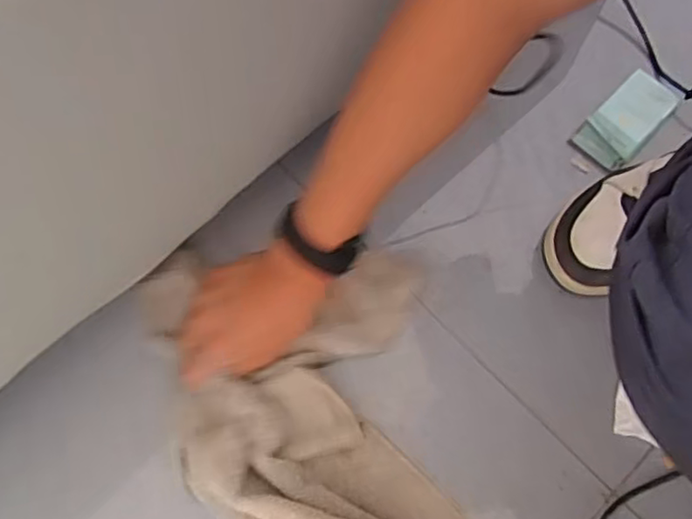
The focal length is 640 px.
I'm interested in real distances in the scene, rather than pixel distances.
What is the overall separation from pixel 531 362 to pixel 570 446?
79mm

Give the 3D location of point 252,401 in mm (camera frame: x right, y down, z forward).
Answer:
(-78, 119, 538)

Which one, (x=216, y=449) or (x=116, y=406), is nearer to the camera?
(x=216, y=449)

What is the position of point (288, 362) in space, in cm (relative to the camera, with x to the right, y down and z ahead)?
(-4.9, 8.8, 55.2)

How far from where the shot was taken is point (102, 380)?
61.9 cm

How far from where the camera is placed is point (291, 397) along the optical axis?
1.788ft

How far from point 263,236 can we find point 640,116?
0.400 metres

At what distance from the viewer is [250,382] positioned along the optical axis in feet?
1.804

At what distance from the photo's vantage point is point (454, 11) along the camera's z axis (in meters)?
0.341

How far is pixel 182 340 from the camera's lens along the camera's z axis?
21.03 inches

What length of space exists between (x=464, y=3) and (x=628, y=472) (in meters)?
0.419

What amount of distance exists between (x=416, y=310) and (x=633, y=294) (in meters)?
0.366

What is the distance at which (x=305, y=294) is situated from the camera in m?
0.505

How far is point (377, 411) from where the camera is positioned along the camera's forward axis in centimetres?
58.8

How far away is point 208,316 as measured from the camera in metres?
0.515

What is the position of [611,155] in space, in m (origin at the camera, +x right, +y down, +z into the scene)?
(0.264, -0.103, 0.629)

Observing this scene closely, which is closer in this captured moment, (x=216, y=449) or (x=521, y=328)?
(x=216, y=449)

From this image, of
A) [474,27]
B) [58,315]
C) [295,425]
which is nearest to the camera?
[474,27]

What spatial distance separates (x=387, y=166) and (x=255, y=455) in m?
0.264

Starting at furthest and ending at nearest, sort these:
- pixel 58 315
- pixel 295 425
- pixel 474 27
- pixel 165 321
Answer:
1. pixel 165 321
2. pixel 295 425
3. pixel 58 315
4. pixel 474 27

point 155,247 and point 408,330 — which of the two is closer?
point 155,247

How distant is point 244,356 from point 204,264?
0.120 metres

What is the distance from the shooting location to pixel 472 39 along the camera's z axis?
13.67 inches
